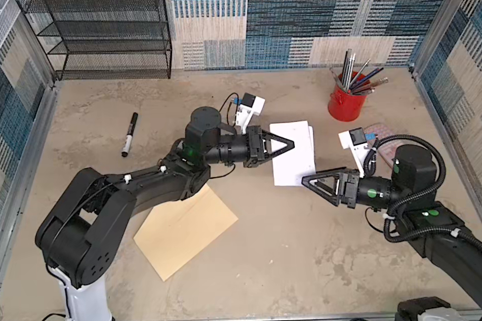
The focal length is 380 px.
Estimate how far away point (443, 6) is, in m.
1.073
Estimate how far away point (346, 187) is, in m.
0.690
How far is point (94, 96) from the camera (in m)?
1.178
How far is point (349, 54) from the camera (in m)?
1.049
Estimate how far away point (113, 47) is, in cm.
117.3
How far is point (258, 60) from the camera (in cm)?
124.8
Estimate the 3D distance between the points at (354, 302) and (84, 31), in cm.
98.6
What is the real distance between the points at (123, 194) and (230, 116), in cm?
35.0
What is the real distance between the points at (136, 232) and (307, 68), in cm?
74.0
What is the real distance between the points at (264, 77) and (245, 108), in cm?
45.5
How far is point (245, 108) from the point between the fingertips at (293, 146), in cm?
12.4
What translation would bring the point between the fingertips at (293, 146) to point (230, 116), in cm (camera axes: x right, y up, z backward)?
-12.8, 6.1, -2.7
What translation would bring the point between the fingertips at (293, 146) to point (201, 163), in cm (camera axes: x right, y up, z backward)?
-18.6, -2.6, 6.8
